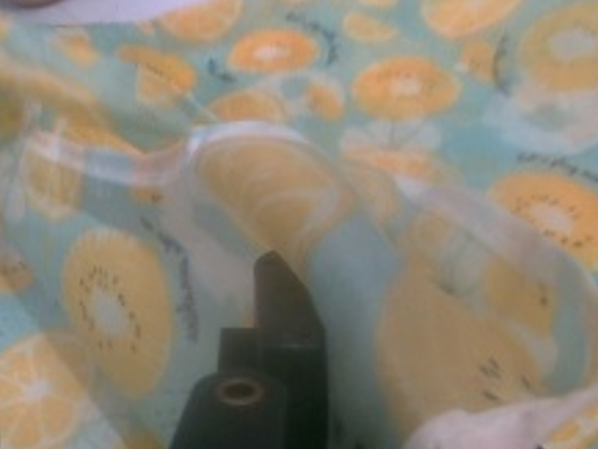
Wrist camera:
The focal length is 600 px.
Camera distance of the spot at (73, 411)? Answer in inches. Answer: 7.4 in.
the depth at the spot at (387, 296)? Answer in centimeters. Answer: 8.5 cm.
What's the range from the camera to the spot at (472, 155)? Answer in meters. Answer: Roughly 0.251 m from the viewpoint.
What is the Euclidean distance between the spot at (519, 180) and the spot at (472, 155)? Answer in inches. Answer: Around 0.9 in.
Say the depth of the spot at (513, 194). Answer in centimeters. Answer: 23.3 cm.
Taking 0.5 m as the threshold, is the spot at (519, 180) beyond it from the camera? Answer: No
